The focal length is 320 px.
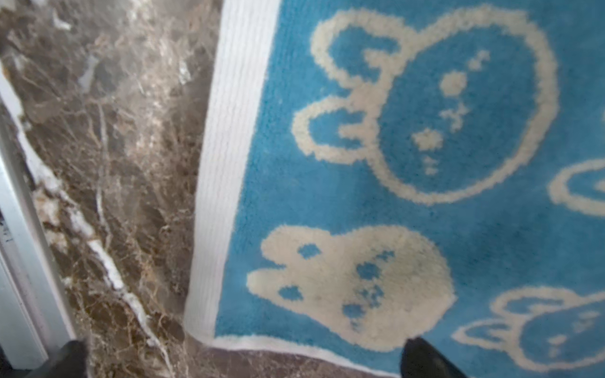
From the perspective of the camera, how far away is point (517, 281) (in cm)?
12.5

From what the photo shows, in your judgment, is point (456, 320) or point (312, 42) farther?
point (456, 320)

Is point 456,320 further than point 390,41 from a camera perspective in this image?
Yes

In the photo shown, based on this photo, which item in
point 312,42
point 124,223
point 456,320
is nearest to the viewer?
point 312,42

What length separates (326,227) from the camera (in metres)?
0.109

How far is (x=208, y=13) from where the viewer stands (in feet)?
0.272

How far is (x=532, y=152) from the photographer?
104mm

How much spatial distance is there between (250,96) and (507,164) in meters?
0.077

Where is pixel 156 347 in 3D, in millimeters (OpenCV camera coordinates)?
(-68, 69, 141)

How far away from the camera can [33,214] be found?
0.105 metres

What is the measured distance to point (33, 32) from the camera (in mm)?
78

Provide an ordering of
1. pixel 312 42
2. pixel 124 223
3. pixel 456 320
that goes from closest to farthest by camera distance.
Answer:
pixel 312 42 < pixel 124 223 < pixel 456 320

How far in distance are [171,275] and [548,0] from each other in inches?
5.44

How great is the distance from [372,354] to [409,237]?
51 millimetres

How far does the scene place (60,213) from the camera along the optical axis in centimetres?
10.5

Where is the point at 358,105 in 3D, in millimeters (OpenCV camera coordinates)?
(15, -22, 93)

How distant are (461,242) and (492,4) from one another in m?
0.067

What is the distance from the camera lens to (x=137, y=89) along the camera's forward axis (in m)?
0.089

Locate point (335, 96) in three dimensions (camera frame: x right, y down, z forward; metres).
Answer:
(0.008, -0.024, 0.090)

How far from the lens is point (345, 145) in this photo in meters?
0.097

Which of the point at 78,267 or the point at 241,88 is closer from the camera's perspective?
the point at 241,88

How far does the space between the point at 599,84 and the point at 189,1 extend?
109 mm

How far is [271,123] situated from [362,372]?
12.1 centimetres
